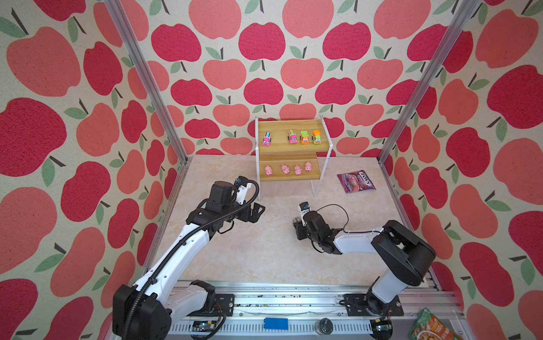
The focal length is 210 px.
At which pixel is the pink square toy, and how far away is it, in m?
(285, 169), 0.934 m
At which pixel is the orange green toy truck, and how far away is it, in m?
(316, 136), 0.808 m
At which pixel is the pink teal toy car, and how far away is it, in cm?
(266, 141), 79.9 cm
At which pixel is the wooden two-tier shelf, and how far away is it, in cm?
(286, 150), 80.1 cm
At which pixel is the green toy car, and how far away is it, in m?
(305, 140), 0.808 m
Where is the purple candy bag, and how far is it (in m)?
(355, 181), 1.089 m
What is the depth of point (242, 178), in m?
0.700
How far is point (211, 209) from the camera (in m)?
0.605
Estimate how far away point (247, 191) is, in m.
0.710
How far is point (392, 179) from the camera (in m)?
1.186
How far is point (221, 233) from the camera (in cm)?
68.2
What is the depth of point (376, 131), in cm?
113.0
